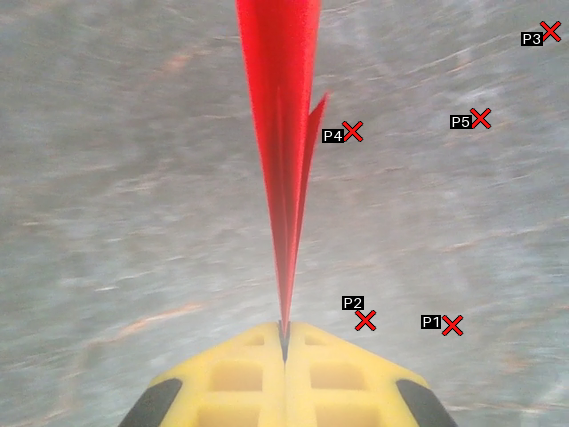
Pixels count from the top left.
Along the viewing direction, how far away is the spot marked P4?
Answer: approximately 22.7 centimetres
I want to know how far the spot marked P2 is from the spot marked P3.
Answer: approximately 22.4 centimetres
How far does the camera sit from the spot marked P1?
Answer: approximately 20.3 centimetres
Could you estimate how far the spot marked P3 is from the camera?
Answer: approximately 22.7 centimetres
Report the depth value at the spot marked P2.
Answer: approximately 20.8 centimetres
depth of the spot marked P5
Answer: approximately 22.2 centimetres
